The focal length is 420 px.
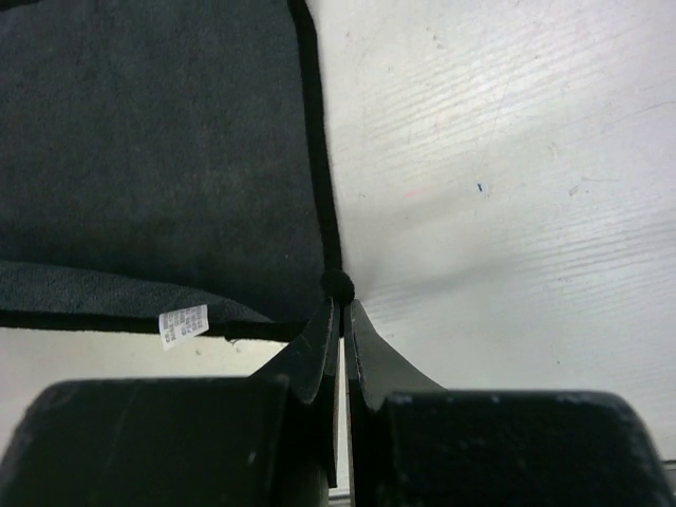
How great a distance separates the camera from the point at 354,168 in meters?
0.23

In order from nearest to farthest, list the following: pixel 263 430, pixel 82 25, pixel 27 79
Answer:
pixel 263 430 → pixel 82 25 → pixel 27 79

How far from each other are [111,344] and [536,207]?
11.90 inches

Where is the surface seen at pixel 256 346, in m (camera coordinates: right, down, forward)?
(-0.059, 0.056, 0.270)

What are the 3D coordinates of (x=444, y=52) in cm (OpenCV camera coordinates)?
(4.8, -10.2, 20.3)

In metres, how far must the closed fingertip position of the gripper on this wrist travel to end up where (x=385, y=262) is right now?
0.09

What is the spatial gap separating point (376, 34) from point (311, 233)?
0.364 ft

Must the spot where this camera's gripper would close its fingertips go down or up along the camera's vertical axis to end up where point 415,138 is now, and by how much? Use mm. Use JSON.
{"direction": "up", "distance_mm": 81}

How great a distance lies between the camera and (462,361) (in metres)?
0.23

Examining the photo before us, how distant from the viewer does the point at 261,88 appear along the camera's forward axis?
23.3 centimetres

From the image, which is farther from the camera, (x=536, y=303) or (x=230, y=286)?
(x=230, y=286)

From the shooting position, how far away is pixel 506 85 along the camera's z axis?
7.80 inches

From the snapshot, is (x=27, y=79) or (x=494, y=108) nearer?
(x=494, y=108)

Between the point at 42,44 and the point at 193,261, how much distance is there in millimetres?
175

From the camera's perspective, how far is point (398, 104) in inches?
8.43

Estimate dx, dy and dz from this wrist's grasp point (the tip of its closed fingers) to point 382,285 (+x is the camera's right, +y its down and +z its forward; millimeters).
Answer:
(22, -3, 87)

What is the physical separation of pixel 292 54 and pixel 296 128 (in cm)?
3.9

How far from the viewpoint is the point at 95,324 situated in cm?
27.5

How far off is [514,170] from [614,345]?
102 millimetres

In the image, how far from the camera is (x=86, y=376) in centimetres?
32.3

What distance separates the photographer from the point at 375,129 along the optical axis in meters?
0.22

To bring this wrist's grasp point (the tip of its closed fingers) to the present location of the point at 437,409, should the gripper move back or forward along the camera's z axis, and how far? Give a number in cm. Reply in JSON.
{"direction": "back", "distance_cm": 11.7}

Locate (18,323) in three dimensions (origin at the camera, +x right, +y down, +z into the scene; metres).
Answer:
(-0.228, 0.044, 0.285)

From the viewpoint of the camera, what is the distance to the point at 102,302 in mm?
270

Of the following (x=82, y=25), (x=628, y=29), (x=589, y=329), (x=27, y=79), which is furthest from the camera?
(x=27, y=79)

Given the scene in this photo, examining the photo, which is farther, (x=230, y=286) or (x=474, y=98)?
(x=230, y=286)

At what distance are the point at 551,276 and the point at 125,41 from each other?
283mm
